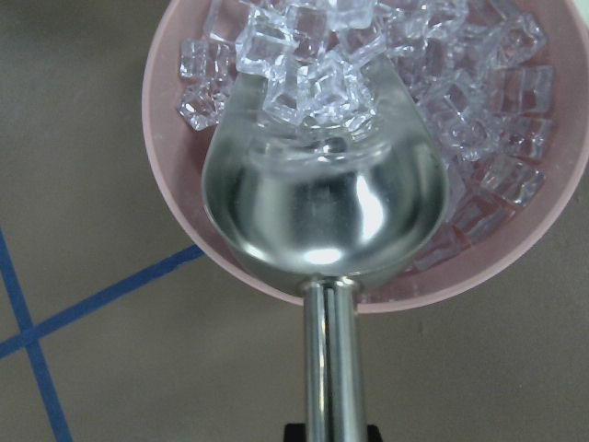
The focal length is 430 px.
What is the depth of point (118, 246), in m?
0.290
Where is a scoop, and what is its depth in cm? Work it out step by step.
Position in the image: (324, 211)
Endpoints: (258, 276), (447, 193)
Size in the image = sqrt((447 - 258)^2 + (276 - 193)^2) = 206 px
Actual size ≈ 7.3 cm
Distance from the camera = focal length * actual size / size in the image = 430 * 7.3 / 206 = 15.2 cm
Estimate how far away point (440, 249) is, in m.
0.197
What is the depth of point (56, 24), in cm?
32.7
